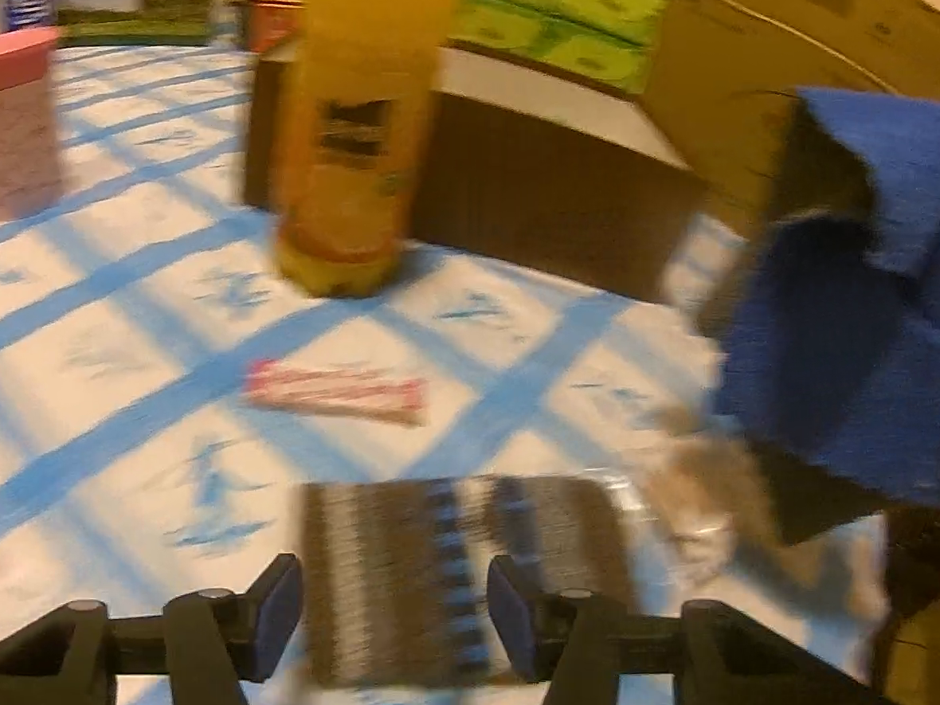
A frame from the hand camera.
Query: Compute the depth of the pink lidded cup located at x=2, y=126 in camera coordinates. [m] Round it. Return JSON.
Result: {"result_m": 0.31}
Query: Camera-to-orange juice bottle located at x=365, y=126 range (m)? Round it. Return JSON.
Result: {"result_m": 0.29}
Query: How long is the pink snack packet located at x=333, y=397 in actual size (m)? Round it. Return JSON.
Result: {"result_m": 0.10}
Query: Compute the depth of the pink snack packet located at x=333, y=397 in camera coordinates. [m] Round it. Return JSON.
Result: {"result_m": 0.30}
